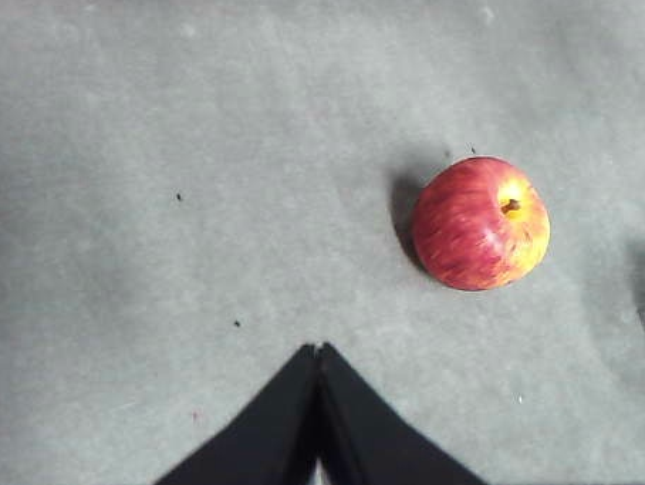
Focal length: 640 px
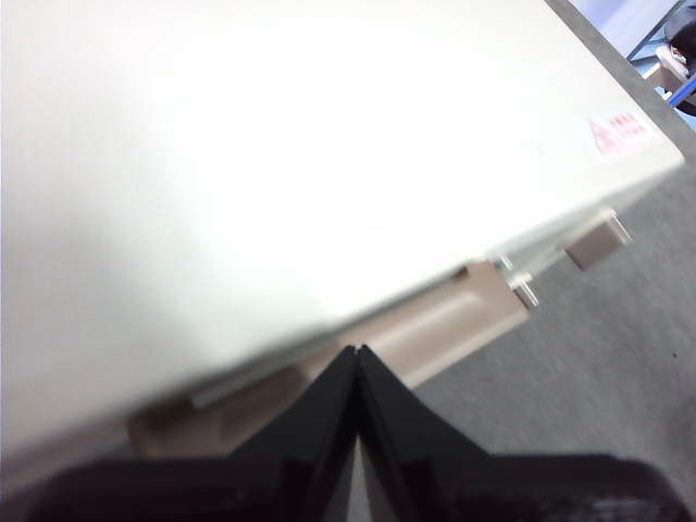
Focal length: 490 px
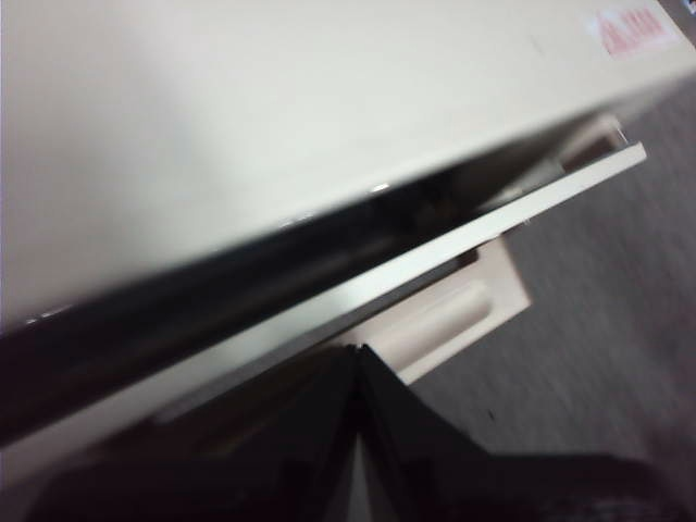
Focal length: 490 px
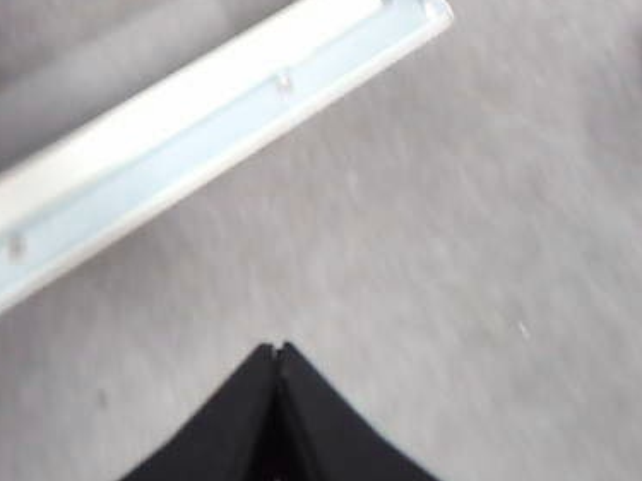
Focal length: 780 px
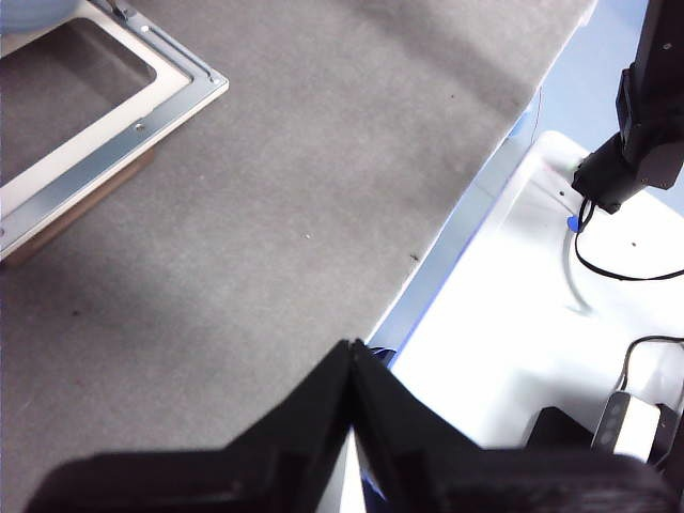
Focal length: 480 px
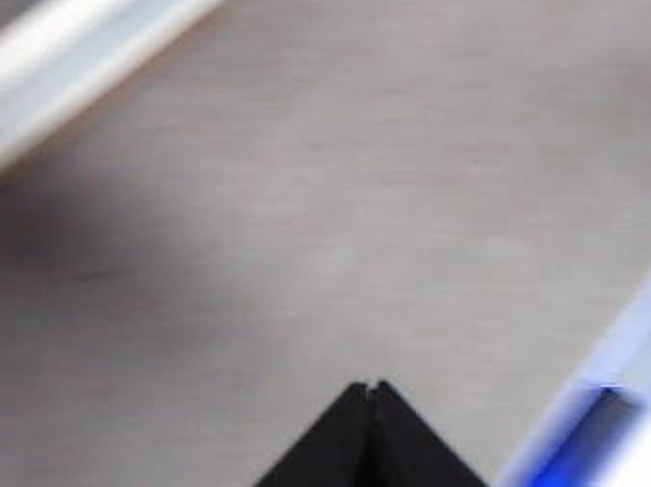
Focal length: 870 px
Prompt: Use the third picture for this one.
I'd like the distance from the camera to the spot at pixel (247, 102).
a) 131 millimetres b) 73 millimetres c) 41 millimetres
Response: a

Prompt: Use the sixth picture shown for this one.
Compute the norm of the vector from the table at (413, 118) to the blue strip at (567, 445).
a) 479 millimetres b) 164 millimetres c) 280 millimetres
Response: b

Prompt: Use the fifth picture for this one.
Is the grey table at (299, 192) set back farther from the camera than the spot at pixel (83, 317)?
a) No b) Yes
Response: b

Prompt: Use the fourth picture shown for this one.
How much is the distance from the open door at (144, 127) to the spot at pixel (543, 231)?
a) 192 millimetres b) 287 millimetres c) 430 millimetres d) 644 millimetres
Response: a

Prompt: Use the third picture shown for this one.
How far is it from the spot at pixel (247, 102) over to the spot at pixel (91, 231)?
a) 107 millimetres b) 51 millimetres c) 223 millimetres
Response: b

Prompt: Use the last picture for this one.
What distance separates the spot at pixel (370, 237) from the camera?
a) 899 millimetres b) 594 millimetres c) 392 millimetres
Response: c

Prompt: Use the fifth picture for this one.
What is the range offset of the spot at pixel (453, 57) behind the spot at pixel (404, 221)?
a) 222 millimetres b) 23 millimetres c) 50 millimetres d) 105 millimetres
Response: d

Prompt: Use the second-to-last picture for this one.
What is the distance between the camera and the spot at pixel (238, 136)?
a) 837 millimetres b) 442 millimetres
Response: b

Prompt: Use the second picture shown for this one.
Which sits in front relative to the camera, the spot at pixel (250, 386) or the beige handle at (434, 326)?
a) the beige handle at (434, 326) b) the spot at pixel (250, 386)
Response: b

